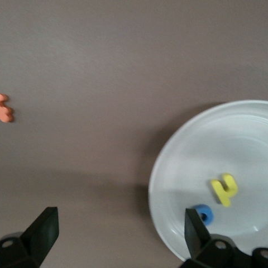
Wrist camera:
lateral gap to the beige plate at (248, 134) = right 13.2 centimeters
